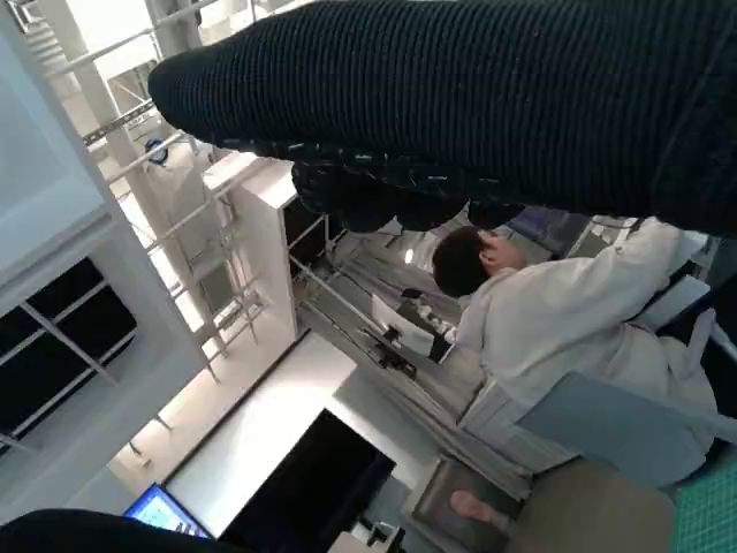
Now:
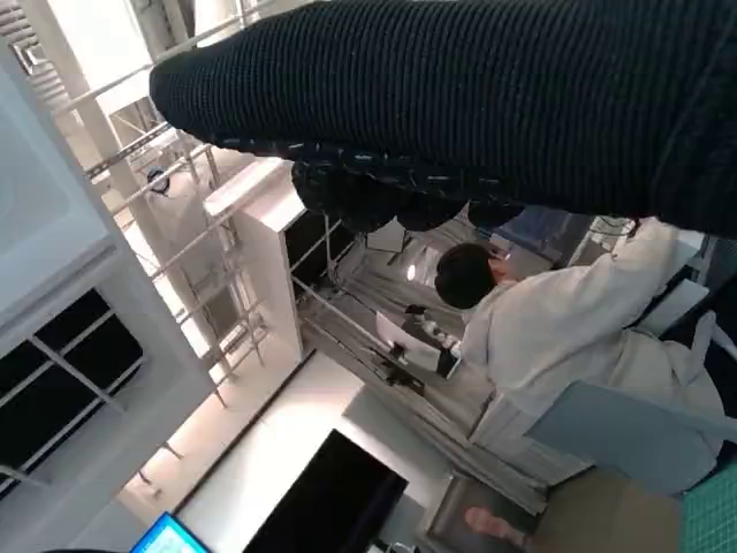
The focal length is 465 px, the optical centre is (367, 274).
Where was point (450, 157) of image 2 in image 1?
on the gripper
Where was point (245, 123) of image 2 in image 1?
on the gripper
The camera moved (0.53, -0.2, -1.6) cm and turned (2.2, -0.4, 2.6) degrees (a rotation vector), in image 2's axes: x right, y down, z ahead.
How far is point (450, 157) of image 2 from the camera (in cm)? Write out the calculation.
In image 1: it moves with the camera, so can't triangulate
Estimated depth ≈ 7.2 cm
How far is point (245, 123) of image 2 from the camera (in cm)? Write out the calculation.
In image 1: it moves with the camera, so can't triangulate
Estimated depth ≈ 8.3 cm
